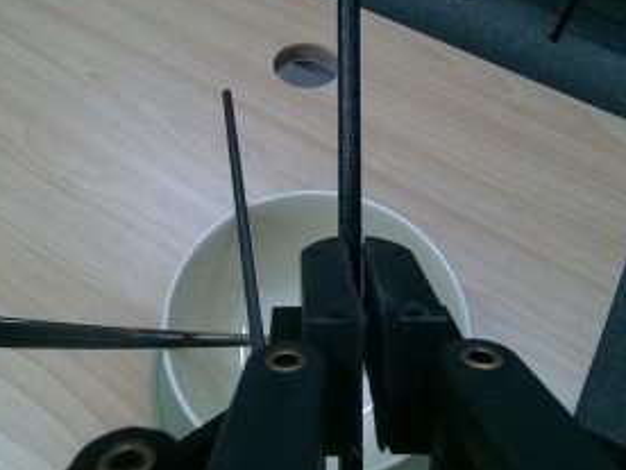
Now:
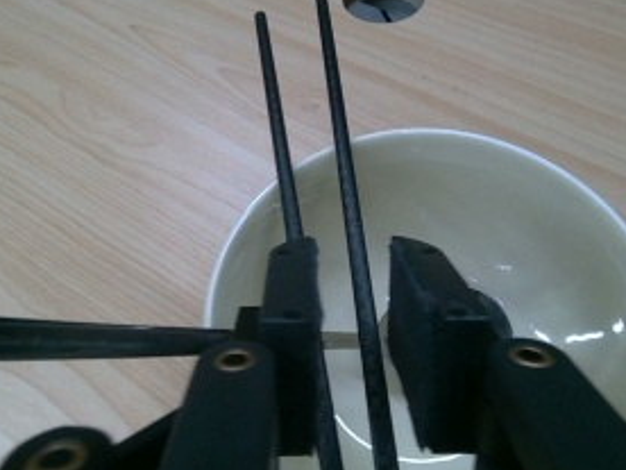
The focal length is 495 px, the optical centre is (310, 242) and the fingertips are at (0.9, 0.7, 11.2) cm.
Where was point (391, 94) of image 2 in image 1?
[308, 148]
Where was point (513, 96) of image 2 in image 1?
[402, 155]
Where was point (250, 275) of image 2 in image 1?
[199, 291]
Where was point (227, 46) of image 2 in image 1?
[175, 98]
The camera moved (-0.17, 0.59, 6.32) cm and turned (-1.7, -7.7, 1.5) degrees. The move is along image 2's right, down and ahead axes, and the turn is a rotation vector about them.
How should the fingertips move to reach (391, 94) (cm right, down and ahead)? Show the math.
Same point in image 1: (308, 148)
Lens distortion: small
With the camera's turn undone = (308, 148) rotated by (1.7, 7.7, -1.5) degrees = (372, 131)
Shift in y = 131 − 94 = 37 px
Pixels from centre = 131 − 242 = -111 px
Depth = (focal length × move down − pixels from centre × move ahead) ÷ shift = (495 × 0.59 − (-111) × 6.32) ÷ 37 = (292.05 − (-701.52)) ÷ 37 = 993.57 ÷ 37 = 26.9 cm
Right of the camera = (x − centre x) × depth ÷ focal length = (391 − 310) × 26.9 ÷ 495 = 4.4 cm
Down from the camera = (y − centre y) × depth ÷ focal length = (94 − 242) × 26.9 ÷ 495 = -8.0 cm
From the fingertips = (right, down, depth) − fingertips = (4.4, -8.0, 26.9) − (0.9, 0.7, 11.2) = (3.5, -8.7, 15.7) cm
Between the fingers? no
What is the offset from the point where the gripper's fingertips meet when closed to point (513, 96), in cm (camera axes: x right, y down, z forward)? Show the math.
Same point in image 1: (402, 155)
Lens distortion: small
With the camera's turn undone = (402, 155) rotated by (1.7, 7.7, -1.5) degrees = (471, 133)
Shift in x = 471 − 513 = -42 px
Pixels from centre = 471 − 310 = 161 px
Depth = (focal length × move right − pixels from centre × move ahead) ÷ shift = (495 × (-0.17) − 161 × 6.32) ÷ (-42) = (-84.15 − 1017.52) ÷ (-42) = -1101.67 ÷ (-42) = 26.2 cm
Right of the camera ≈ 10.9 cm
Down from the camera ≈ -7.8 cm
From the fingertips = (right, down, depth) − fingertips = (10.9, -7.8, 26.2) − (0.9, 0.7, 11.2) = (10.0, -8.5, 15.0) cm
Between the fingers? no
